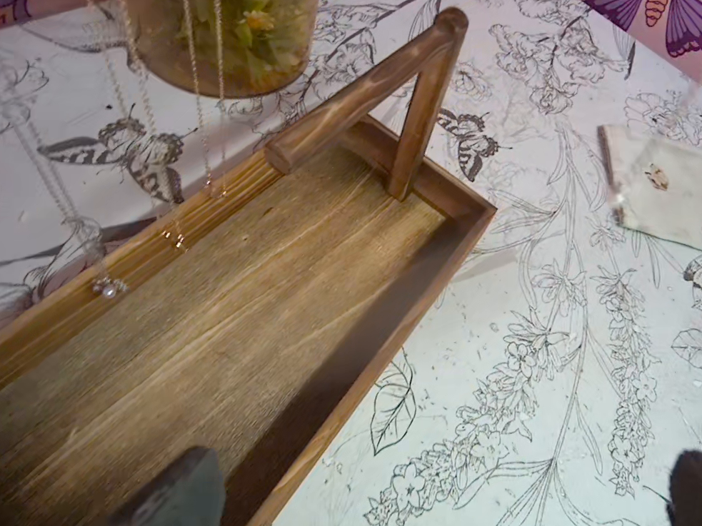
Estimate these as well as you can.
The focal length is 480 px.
In this image, the depth of pixel (543,502) is roughly 11.2 inches.
From the lens, pixel (281,71) is about 15.9 inches away.
Comparing how far pixel (79,64) and pixel (418,455) are from the camera, the nearer is pixel (418,455).
When pixel (252,312) and pixel (183,170) are compared by distance to the camera, the closer is pixel (252,312).
From where the picture was taken, pixel (208,64) is about 15.1 inches away.
Between pixel (208,64) and pixel (79,64), the distance is 3.9 inches.
Going straight from pixel (543,502) to pixel (252,312) covers 8.1 inches.
The estimated distance from pixel (183,170) to pixel (281,71) is 4.3 inches.
